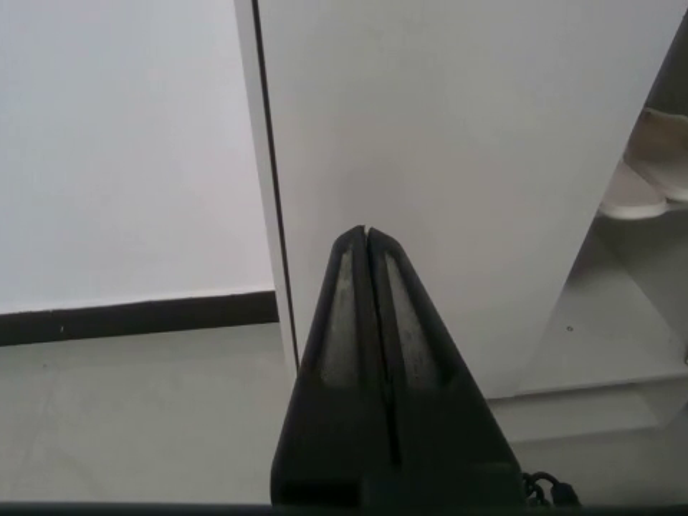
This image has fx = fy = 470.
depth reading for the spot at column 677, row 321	55.9 cm
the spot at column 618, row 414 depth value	60.5 cm
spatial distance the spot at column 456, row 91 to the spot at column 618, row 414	53.8 cm
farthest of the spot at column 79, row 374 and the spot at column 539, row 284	the spot at column 79, row 374
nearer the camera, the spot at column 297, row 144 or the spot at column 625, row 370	the spot at column 297, row 144
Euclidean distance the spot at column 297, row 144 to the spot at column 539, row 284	22.4 cm
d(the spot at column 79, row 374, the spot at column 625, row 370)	70.0 cm
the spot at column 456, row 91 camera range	25.2 cm
